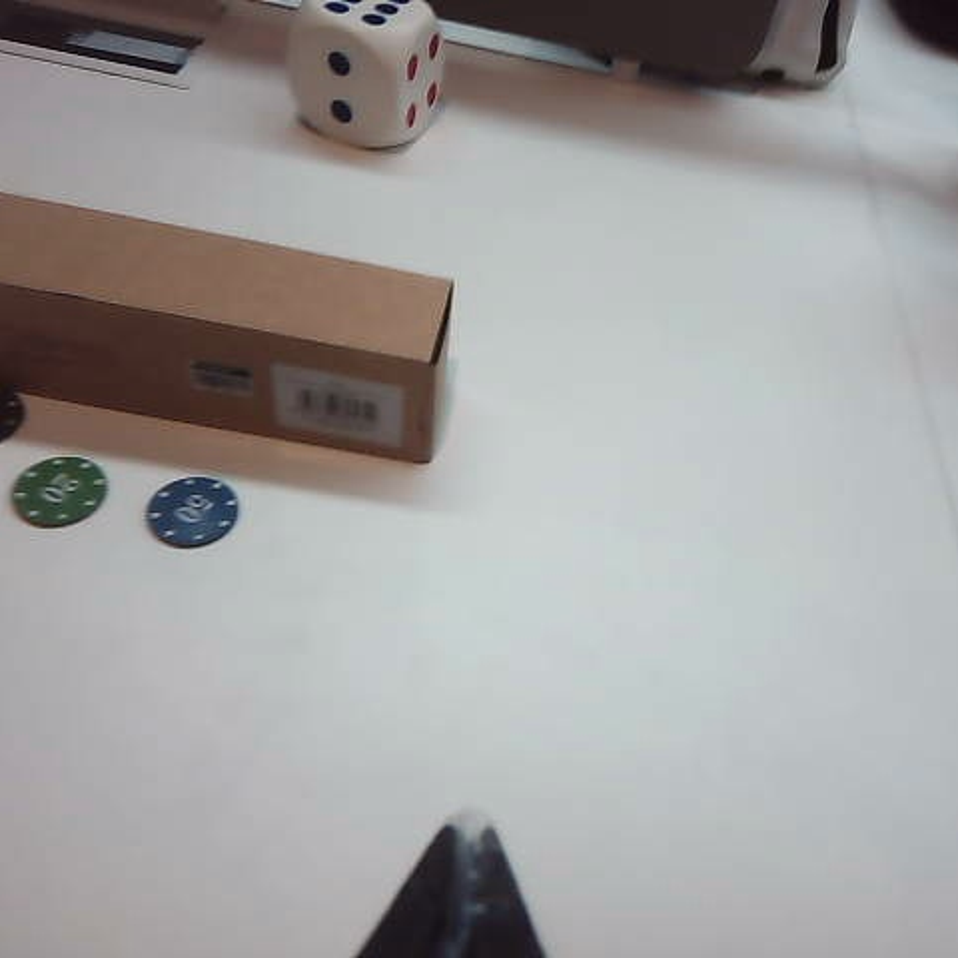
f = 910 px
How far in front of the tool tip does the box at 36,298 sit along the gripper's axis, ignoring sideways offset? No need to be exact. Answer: 31 cm or so.
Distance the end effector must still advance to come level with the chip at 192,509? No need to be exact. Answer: I'd say 27 cm.
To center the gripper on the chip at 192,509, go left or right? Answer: The answer is left.
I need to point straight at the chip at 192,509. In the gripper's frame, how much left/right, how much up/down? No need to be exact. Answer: Shift 16 cm to the left and 14 cm down.
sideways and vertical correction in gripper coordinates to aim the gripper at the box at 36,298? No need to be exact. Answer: The in-plane displacement from the gripper axis to the box at 36,298 amounts to 22 cm to the left and 6 cm down.
